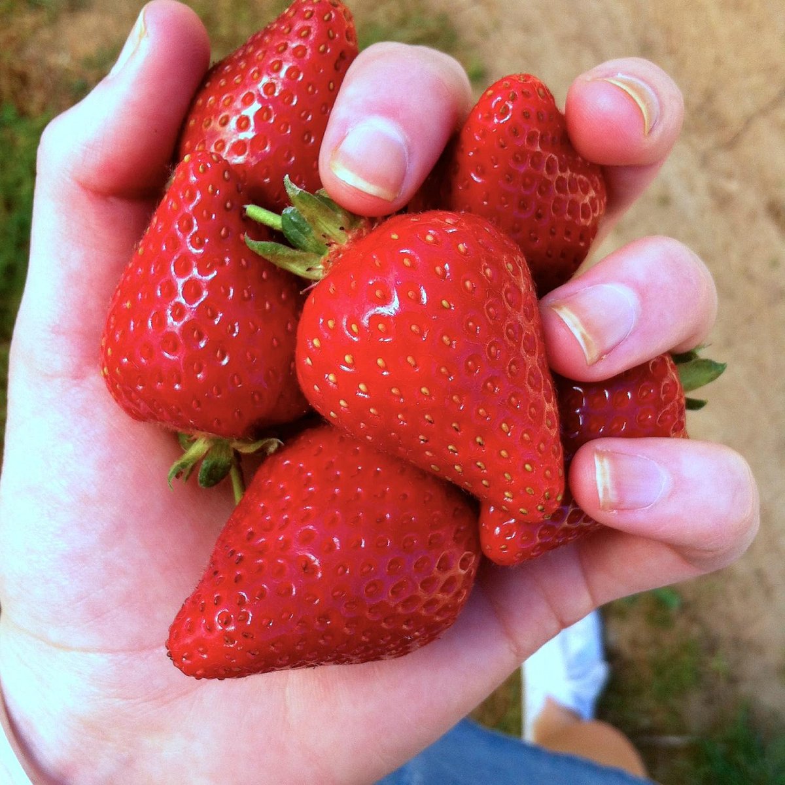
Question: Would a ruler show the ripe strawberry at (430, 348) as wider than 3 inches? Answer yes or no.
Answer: No.

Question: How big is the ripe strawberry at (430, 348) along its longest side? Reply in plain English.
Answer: Based on the photo, the length of the ripe strawberry at (430, 348) is estimated at 2.4 inches.

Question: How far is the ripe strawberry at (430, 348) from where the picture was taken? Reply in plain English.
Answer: The ripe strawberry at (430, 348) appears at a camera distance of 6.6 inches.

